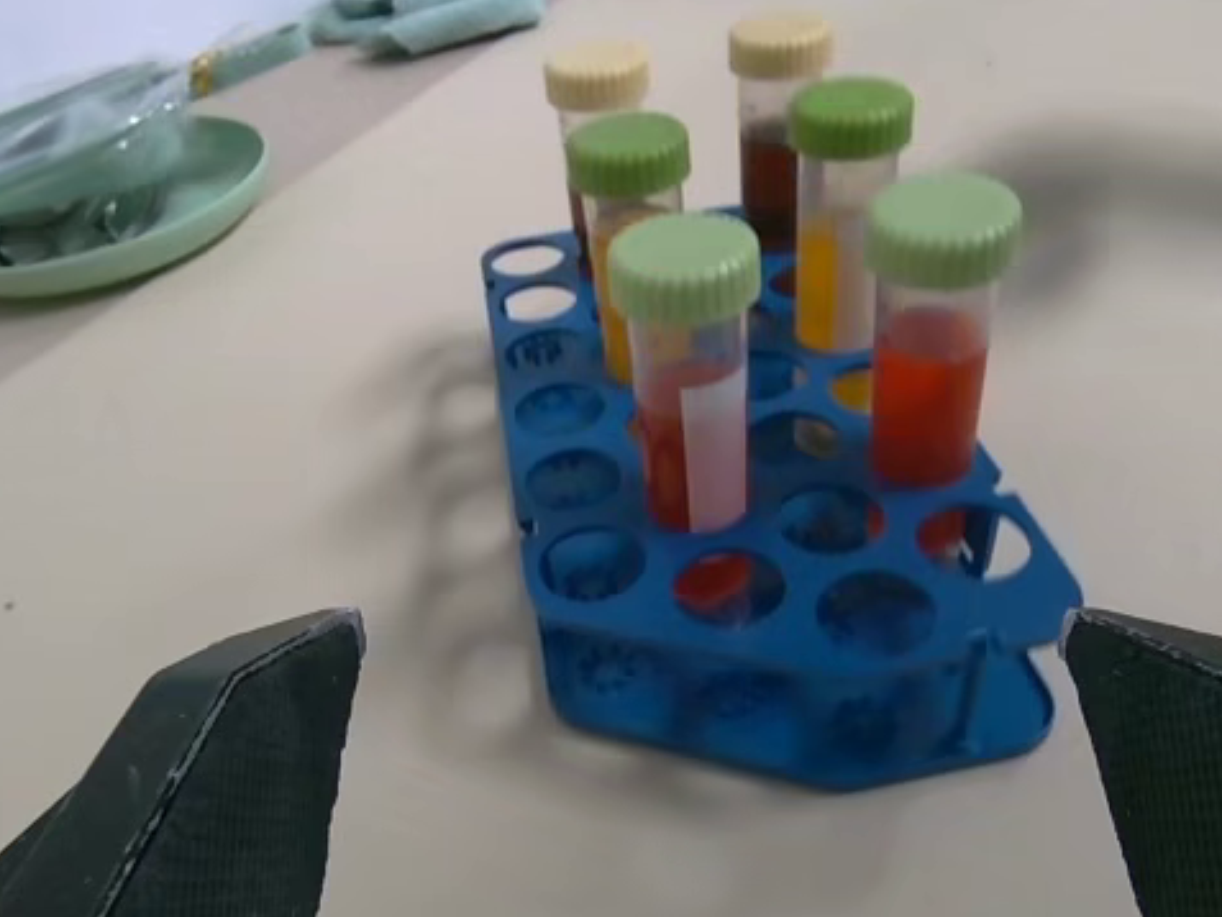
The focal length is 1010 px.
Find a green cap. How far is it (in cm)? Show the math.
Location: (677, 270)
Endpoints: (608, 268), (759, 268)
Size in the image = 759 - 608 = 151 px
Real size ≈ 3.3 cm
Distance from the camera = focal length * real size / size in the image = 1010 * 3.3 / 151 = 22.1 cm
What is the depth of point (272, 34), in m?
0.52
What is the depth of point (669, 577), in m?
0.25
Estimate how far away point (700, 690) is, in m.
0.27
